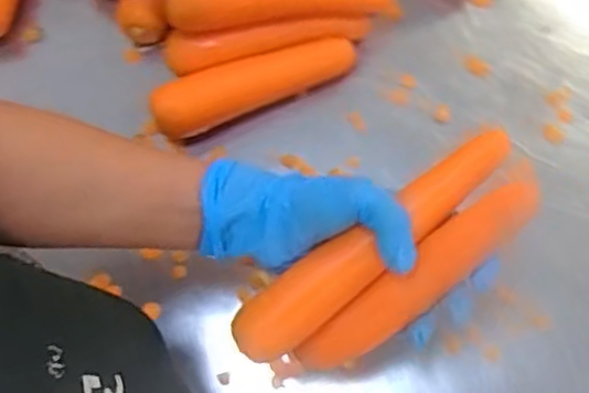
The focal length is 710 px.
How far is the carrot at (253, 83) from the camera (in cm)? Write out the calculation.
Edges: (151, 119), (356, 56)
True span ≈ 18.0 cm
Span in pixels = √((356 - 151)² + (119 - 56)²) = 214 px
Depth = focal length · true span / span in pixels = 710 · 18.0 / 214 = 59.7 cm
